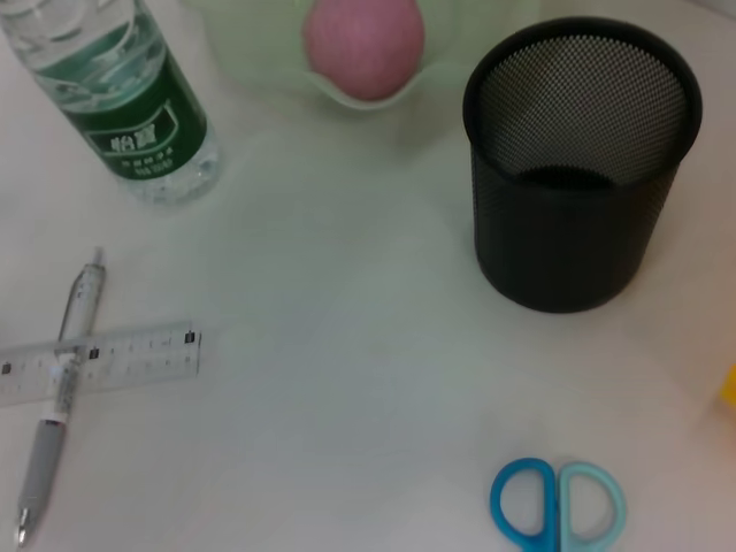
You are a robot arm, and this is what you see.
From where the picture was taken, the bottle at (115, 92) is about 307 millimeters away.
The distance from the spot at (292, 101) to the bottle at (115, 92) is 121 millimeters.
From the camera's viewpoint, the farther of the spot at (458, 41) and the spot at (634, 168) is the spot at (458, 41).
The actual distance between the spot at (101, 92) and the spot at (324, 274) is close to 131 millimeters.
